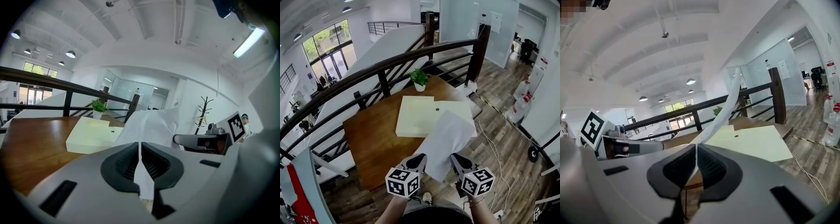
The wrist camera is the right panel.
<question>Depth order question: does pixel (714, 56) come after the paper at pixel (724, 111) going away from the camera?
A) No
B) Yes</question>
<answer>B) Yes</answer>
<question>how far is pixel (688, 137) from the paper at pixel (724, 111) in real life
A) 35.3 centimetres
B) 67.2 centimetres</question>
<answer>B) 67.2 centimetres</answer>
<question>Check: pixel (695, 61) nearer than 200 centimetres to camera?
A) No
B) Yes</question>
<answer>A) No</answer>
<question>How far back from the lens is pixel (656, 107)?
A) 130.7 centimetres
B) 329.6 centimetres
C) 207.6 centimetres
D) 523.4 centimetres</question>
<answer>D) 523.4 centimetres</answer>
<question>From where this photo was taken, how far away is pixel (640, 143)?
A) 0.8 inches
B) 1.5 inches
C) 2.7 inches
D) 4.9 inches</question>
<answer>D) 4.9 inches</answer>
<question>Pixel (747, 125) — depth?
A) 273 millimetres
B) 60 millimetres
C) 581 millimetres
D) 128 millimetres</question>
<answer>C) 581 millimetres</answer>
